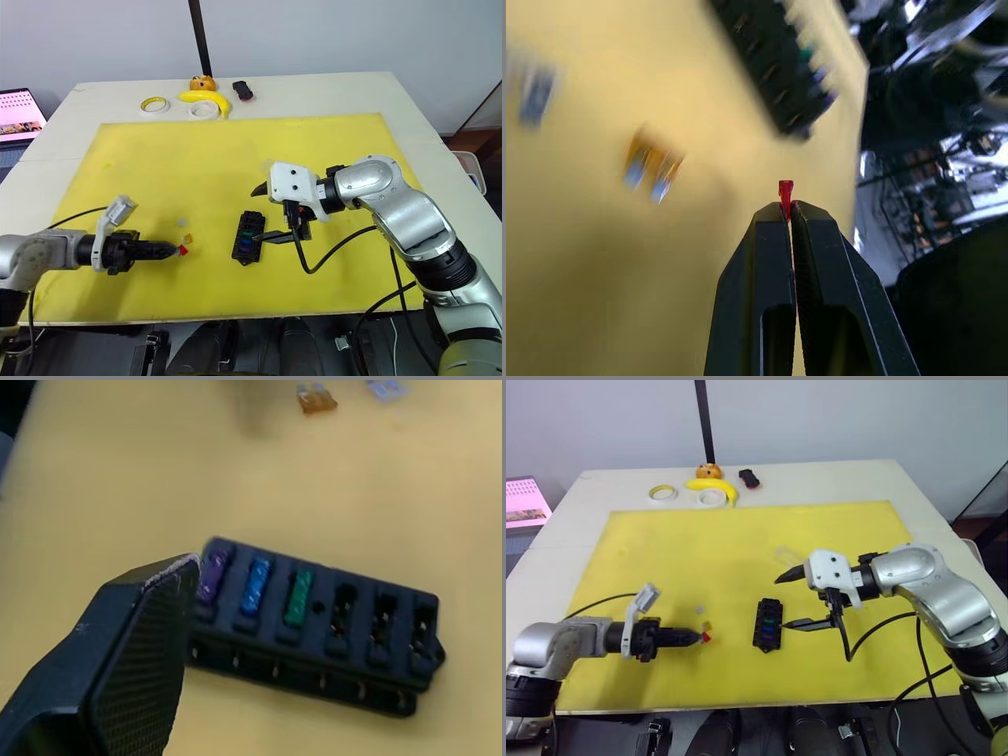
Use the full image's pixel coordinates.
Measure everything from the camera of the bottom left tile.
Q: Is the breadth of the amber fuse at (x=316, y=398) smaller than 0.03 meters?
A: yes
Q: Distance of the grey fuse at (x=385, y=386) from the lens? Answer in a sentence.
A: From the lens, the grey fuse at (x=385, y=386) is about 0.26 meters away.
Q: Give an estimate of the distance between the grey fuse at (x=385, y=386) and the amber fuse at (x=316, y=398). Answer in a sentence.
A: Going straight from the grey fuse at (x=385, y=386) to the amber fuse at (x=316, y=398) covers 0.04 meters.
